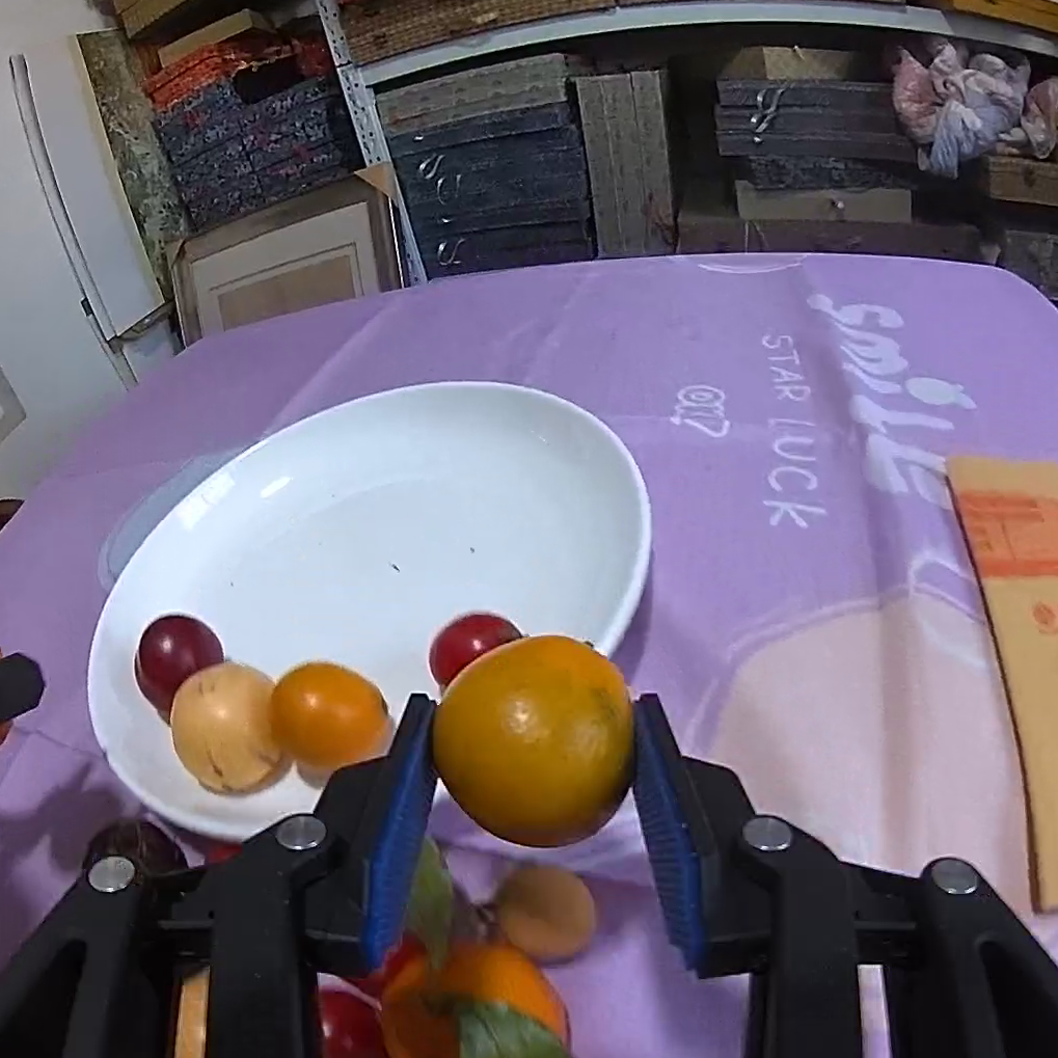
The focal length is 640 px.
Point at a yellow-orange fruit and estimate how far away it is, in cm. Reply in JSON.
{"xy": [534, 737], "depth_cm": 9.9}
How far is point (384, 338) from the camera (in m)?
0.515
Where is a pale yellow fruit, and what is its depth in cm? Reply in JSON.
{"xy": [227, 740], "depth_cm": 19.0}
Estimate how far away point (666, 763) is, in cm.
9.2
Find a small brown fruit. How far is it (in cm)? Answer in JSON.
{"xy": [547, 912], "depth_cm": 14.8}
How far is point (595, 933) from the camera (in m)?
0.160
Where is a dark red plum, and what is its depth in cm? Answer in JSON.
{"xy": [179, 652], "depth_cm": 22.1}
